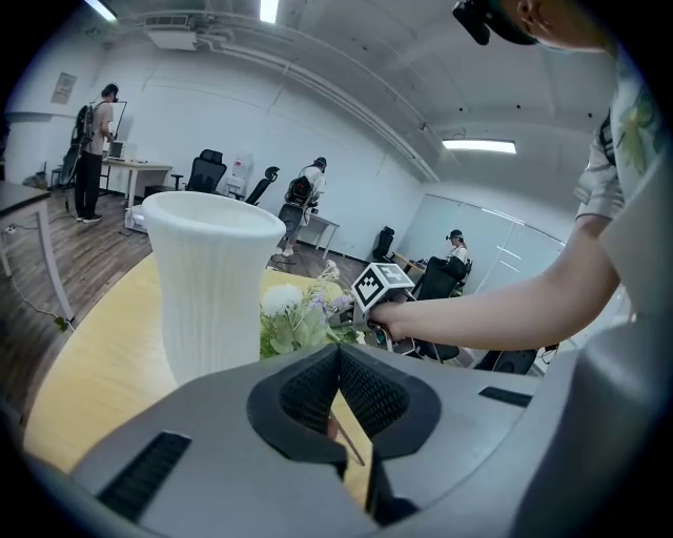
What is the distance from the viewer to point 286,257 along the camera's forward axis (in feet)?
8.40

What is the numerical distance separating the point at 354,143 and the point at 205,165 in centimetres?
286.2

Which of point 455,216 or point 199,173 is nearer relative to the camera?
point 199,173

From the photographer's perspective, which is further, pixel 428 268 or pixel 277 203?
pixel 277 203

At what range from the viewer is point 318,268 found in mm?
2814

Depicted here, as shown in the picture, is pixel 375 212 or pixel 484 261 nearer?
pixel 484 261

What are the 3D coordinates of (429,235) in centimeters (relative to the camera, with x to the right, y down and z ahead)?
(234.2, -75.4, 371.5)

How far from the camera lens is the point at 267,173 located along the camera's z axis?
1.71 meters

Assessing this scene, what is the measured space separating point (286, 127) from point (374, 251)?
3.65 m

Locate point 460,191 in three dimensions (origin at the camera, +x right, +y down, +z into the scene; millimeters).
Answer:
(2962, -1787, 3110)

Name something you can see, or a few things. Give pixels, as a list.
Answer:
- white ribbed vase (209, 283)

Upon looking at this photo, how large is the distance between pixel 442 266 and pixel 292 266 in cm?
197.8

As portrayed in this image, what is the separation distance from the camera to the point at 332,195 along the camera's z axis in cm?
331.6

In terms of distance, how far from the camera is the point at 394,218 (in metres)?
4.22

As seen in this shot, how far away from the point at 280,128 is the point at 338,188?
1672mm

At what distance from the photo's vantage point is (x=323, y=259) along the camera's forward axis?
338.7 cm

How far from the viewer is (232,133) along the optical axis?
2047 mm

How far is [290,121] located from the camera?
2320 mm
